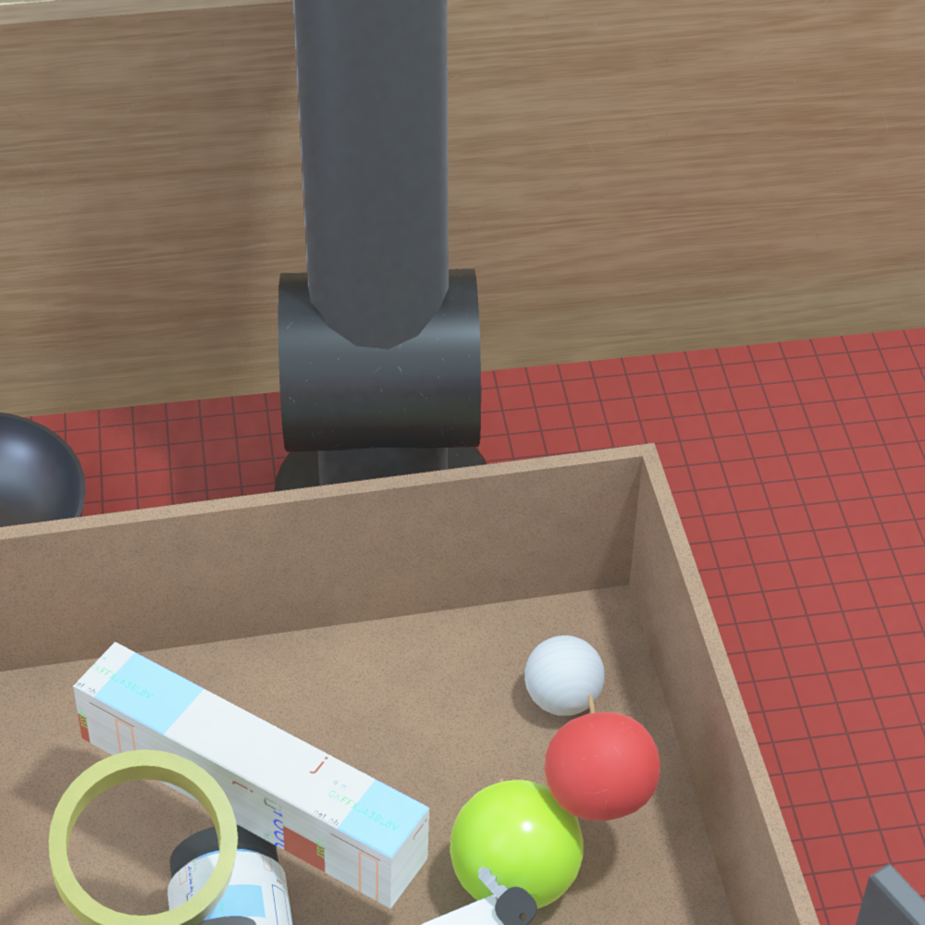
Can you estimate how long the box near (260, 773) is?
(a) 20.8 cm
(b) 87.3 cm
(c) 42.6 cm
a
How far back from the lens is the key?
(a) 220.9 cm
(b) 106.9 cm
b
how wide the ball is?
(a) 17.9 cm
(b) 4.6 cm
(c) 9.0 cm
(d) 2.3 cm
b
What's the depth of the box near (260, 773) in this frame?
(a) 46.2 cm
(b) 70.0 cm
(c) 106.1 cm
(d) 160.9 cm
c
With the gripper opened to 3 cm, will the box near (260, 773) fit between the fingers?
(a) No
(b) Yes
a
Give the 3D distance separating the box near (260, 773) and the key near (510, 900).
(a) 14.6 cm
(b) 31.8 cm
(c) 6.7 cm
a
